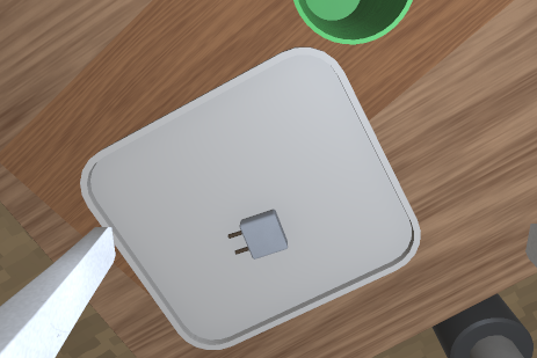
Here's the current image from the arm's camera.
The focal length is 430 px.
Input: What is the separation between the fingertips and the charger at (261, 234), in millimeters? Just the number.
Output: 318
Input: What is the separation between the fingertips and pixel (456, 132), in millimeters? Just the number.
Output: 344
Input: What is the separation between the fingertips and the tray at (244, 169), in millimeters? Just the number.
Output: 312
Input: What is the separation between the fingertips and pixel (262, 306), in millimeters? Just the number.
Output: 383
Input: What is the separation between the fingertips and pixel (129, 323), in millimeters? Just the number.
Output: 438
